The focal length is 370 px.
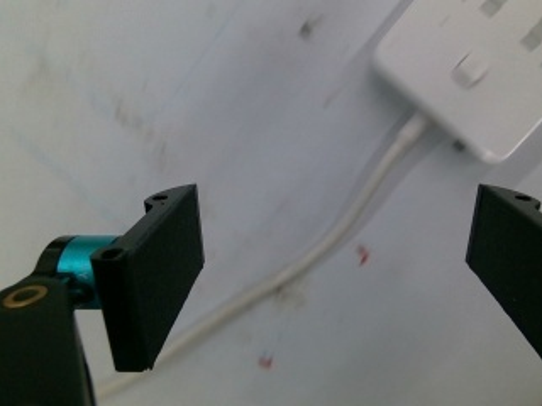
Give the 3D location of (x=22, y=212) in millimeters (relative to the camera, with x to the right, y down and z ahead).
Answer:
(-167, 6, 260)

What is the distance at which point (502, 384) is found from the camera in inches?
8.27

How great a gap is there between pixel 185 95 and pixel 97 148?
68 mm

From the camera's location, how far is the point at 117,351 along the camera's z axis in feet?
0.253

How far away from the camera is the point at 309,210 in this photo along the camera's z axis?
0.725 ft

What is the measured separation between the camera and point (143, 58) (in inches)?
9.14

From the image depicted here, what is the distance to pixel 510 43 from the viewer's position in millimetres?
164

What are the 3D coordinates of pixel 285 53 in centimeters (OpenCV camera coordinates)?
(0.9, -8.8, 21.4)

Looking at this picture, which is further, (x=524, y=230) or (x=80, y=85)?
(x=80, y=85)

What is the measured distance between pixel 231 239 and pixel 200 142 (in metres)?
0.063

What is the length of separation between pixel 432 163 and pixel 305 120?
7.8 centimetres

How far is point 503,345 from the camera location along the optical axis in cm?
20.8

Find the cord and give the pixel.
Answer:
(329, 235)

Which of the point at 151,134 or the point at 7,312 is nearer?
the point at 7,312

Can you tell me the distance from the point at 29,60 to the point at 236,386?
25.1 centimetres

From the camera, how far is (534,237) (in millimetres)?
77

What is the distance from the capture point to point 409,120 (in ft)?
0.625

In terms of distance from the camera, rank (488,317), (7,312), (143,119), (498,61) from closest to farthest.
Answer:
(7,312) → (498,61) → (488,317) → (143,119)
